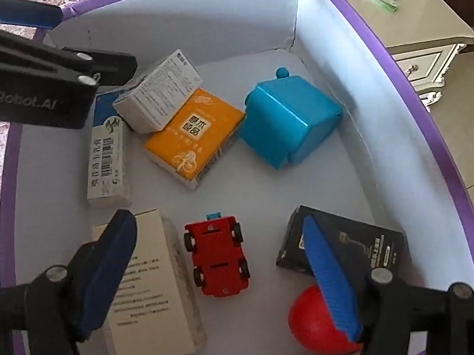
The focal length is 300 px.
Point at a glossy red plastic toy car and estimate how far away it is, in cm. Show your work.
Location: (217, 256)
Edges: (192, 264), (243, 251)
Span in pixels = √((243 − 192)² + (264 − 251)²) = 53 px
Real span ≈ 3.3 cm
Distance from the camera = focal length × real span / span in pixels = 300 × 3.3 / 53 = 18.7 cm
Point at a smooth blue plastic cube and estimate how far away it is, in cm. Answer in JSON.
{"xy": [289, 124], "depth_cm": 20.8}
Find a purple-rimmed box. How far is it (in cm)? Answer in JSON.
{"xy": [396, 73], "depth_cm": 14.7}
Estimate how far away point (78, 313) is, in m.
0.06
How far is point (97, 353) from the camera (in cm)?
17.0
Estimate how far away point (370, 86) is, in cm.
17.7
